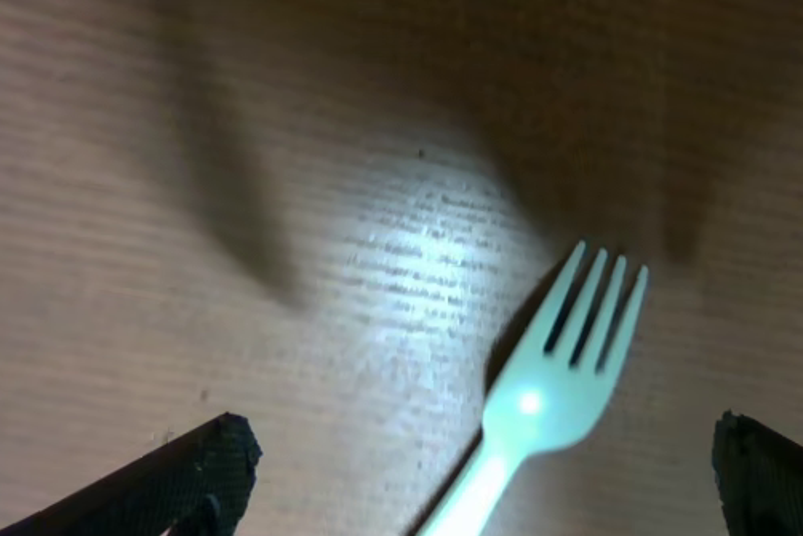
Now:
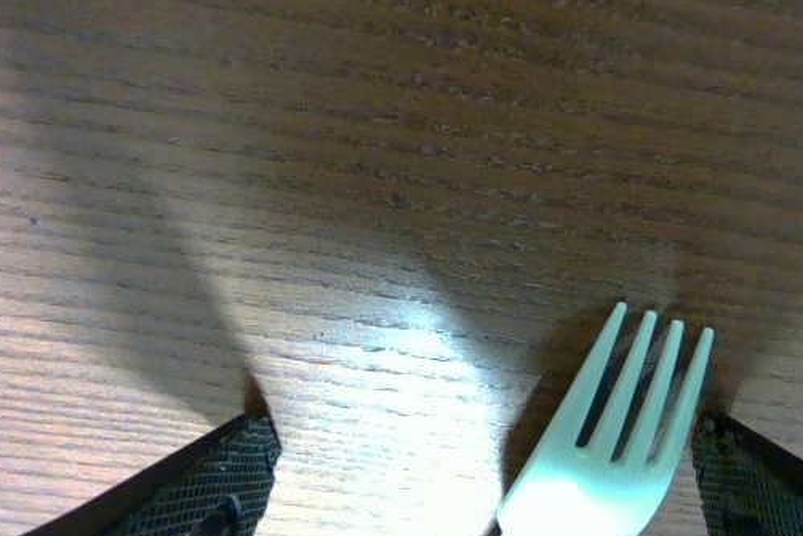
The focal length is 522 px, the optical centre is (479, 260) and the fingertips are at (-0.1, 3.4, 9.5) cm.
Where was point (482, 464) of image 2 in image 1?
[469, 374]
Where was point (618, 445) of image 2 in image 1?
[575, 352]
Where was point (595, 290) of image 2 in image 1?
[562, 231]
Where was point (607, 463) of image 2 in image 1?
[566, 366]
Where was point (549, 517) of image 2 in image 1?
[520, 413]
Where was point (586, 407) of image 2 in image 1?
[551, 322]
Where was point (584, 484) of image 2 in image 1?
[548, 385]
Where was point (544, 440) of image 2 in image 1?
[518, 348]
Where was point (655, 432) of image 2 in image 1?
[603, 342]
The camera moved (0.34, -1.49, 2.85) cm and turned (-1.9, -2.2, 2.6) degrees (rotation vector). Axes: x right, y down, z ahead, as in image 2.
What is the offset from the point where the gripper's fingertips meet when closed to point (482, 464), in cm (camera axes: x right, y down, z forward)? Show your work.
Match in image 1: (469, 374)
Lens distortion: small
With the camera's turn undone = (469, 374) rotated by (1.9, 2.2, -2.6) degrees = (494, 356)
Disparity in y = 356 - 464 = -108 px
Pixels from centre = 356 - 260 = 96 px
Depth = (focal length * move down - pixels from centre * move ahead) / disparity = (522 * (-1.49) - 96 * 2.85) / (-108) = (-777.78 - 273.6) / (-108) = -1051.38 / (-108) = 9.7 cm
Right of the camera = (x - centre x) * depth / focal length = (482 - 479) * 9.7 / 522 = 0.1 cm
Down from the camera = (y - centre y) * depth / focal length = (464 - 260) * 9.7 / 522 = 3.8 cm
Offset = (right, down, depth) - fingertips = (0.1, 3.8, 9.7) - (-0.1, 3.4, 9.5) = (0.2, 0.4, 0.2) cm
Would the fingertips close on that exact spot? yes
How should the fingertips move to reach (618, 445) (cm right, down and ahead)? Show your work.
Match in image 1: (575, 352)
Lens distortion: small
With the camera's turn undone = (575, 352) rotated by (1.9, 2.2, -2.6) degrees = (599, 330)
Disparity in y = 330 - 445 = -115 px
Pixels from centre = 330 - 260 = 70 px
Depth = (focal length * move down - pixels from centre * move ahead) / disparity = (522 * (-1.49) - 70 * 2.85) / (-115) = (-777.78 - 199.5) / (-115) = -977.28 / (-115) = 8.5 cm
Right of the camera = (x - centre x) * depth / focal length = (618 - 479) * 8.5 / 522 = 2.3 cm
Down from the camera = (y - centre y) * depth / focal length = (445 - 260) * 8.5 / 522 = 3.0 cm
Offset = (right, down, depth) - fingertips = (2.3, 3.0, 8.5) - (-0.1, 3.4, 9.5) = (2.4, -0.4, -1.0) cm
Would the fingertips close on that exact spot? maybe
